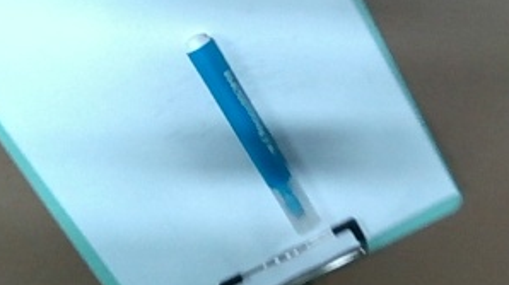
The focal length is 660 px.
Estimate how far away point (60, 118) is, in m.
0.38
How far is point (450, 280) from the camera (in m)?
0.42
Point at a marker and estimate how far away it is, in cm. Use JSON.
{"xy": [205, 55], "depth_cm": 36.0}
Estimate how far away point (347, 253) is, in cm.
40.4
